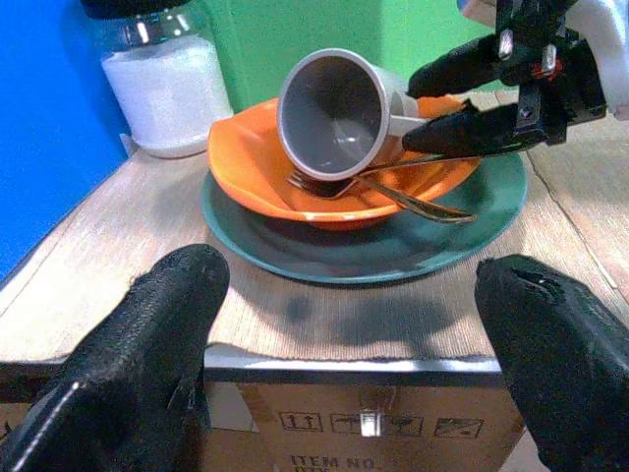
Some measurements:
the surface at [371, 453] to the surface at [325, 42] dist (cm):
52.4
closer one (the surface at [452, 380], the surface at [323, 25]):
surface at [452, 380]
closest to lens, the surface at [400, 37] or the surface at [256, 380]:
surface at [256, 380]
